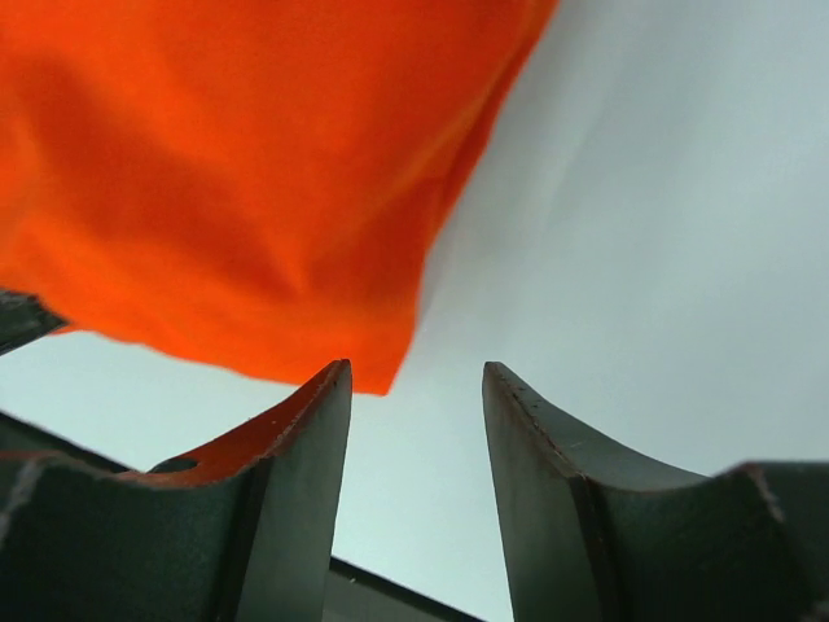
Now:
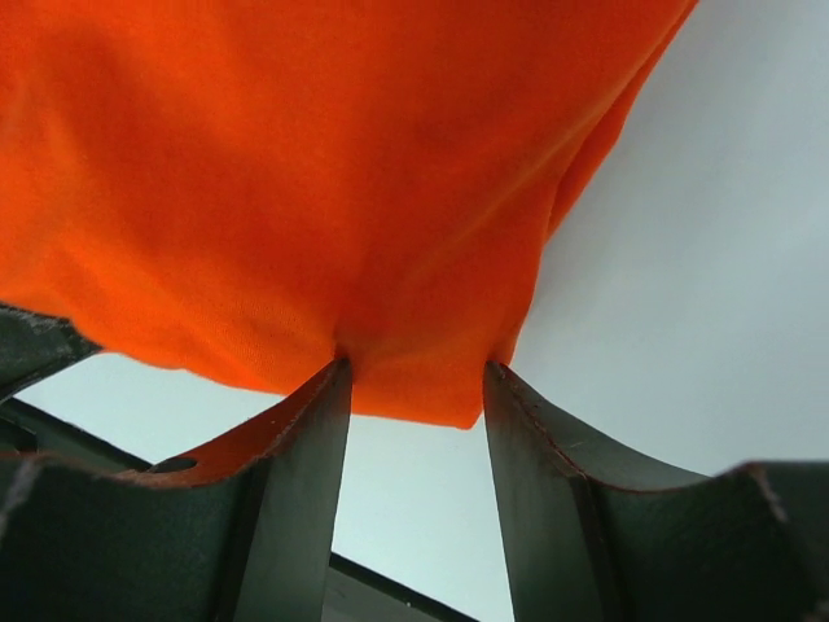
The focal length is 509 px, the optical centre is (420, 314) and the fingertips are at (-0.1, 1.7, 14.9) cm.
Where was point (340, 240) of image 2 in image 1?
[261, 228]
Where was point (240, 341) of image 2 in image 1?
[183, 317]
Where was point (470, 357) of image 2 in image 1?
[377, 328]
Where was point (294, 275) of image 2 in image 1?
[226, 259]
